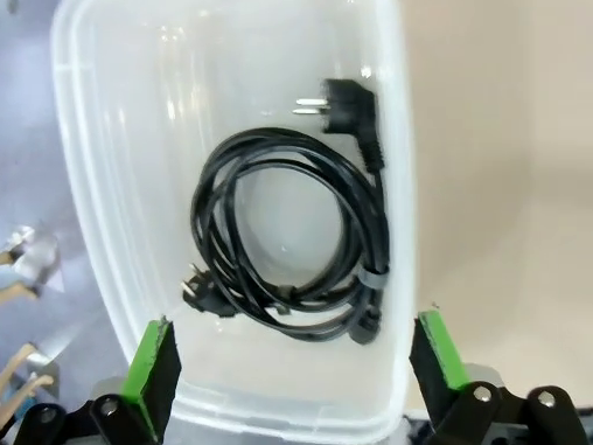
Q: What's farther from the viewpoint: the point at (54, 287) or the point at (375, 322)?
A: point at (54, 287)
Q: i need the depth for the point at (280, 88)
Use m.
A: 0.310
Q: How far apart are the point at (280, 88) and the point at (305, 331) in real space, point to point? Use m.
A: 0.185
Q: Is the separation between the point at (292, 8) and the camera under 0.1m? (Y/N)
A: N
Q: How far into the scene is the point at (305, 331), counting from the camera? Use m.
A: 0.316
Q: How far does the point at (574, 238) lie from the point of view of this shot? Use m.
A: 0.293
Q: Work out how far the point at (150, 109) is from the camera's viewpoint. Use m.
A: 0.315
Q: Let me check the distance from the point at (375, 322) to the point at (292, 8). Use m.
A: 0.246
